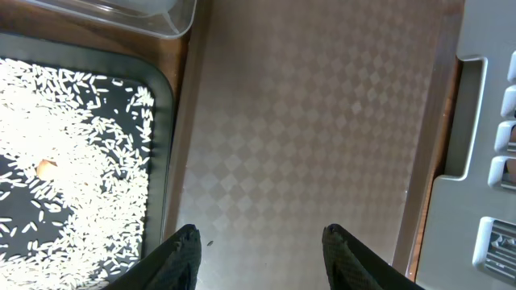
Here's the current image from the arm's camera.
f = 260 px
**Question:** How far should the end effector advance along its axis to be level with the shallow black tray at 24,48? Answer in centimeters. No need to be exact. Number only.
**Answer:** 9

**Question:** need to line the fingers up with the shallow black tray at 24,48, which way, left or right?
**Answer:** left

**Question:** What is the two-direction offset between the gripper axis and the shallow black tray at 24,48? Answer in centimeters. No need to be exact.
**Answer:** 14 left, then 6 up

